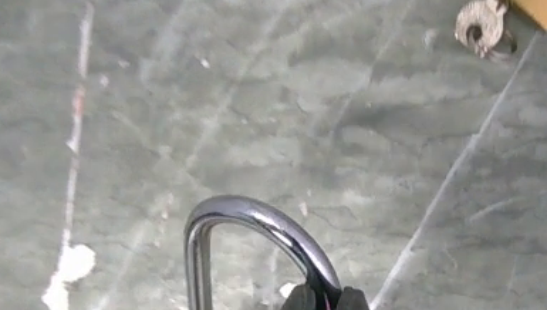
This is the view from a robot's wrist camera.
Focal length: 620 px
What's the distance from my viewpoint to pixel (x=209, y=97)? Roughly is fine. That's 22 centimetres.
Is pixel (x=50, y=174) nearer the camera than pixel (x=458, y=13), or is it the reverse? It looks like pixel (x=458, y=13) is nearer.
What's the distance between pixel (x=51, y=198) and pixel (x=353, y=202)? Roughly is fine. Best guess: 11 centimetres.
